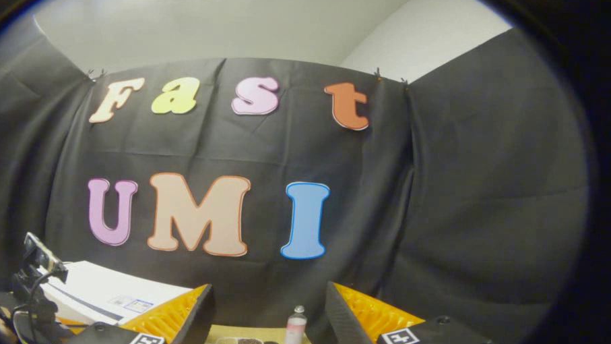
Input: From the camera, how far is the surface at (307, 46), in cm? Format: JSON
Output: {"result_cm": 175.4}
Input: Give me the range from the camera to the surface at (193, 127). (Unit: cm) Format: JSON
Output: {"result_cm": 77.3}
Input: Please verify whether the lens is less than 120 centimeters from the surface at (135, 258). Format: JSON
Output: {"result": true}
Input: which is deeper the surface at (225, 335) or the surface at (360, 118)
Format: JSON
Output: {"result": "surface at (360, 118)"}
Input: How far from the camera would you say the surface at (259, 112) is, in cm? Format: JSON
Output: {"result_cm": 85.8}
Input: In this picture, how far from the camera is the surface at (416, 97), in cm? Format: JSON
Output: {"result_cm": 97.6}
